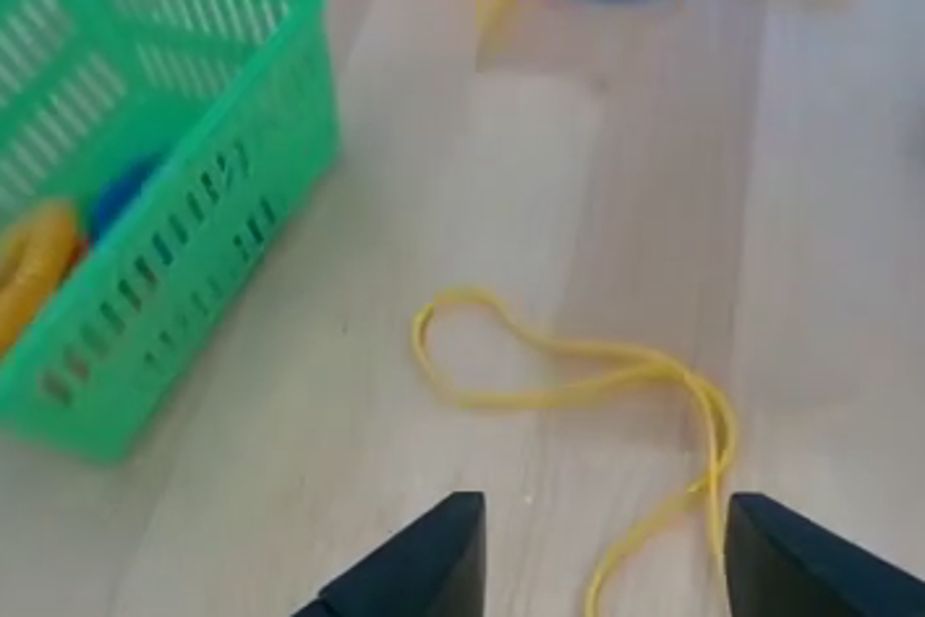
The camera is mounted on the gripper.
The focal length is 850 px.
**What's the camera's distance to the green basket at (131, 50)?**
It's about 28.7 cm away.

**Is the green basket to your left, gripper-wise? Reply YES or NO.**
YES

